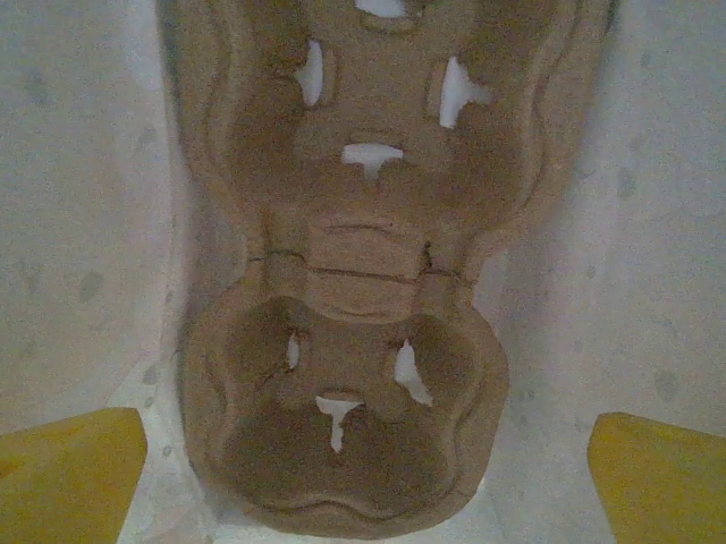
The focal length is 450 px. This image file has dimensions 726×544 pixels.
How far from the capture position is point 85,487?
0.076m

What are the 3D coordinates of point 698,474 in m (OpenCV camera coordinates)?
(0.051, 0.031, 0.067)

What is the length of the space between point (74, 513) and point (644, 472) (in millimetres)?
98

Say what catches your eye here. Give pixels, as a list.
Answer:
- pulp cup carrier (351,341)

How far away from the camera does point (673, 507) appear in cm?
7.1

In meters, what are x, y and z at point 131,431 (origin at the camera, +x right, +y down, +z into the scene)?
(-0.047, 0.032, 0.090)

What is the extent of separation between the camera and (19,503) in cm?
6.3

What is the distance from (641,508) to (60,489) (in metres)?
0.098

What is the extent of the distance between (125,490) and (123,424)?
0.014m

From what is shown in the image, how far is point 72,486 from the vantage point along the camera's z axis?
7.3 centimetres

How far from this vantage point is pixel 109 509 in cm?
8.3

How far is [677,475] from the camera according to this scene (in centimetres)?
6.9

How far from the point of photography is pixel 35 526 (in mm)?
66

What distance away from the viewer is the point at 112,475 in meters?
0.084
